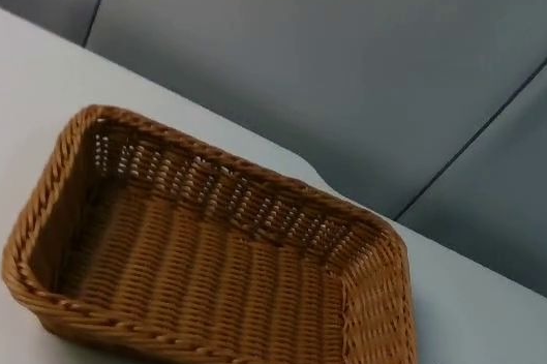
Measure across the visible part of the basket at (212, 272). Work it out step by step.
Real size ≈ 29.8 cm
Opposite edges: (30, 196), (416, 356)
Size in the image = sqrt((416 - 30)^2 + (356 - 196)^2) = 418 px
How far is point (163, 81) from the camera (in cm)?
69.1
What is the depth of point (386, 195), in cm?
76.5
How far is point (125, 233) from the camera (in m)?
0.50
